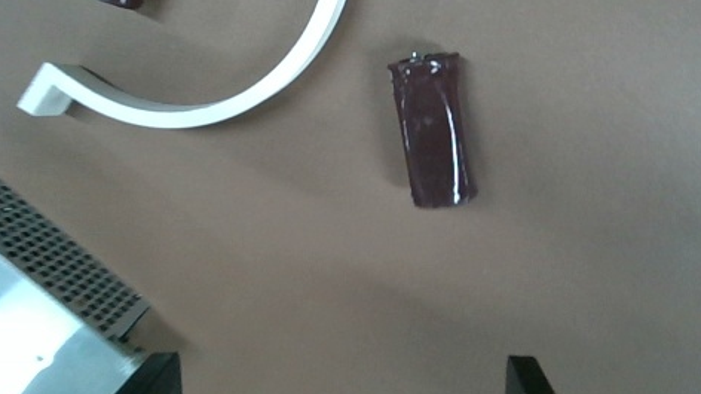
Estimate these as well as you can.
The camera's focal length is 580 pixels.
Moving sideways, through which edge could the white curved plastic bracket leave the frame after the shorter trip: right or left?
left
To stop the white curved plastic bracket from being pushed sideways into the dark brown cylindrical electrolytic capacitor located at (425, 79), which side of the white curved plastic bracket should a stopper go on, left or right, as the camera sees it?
right
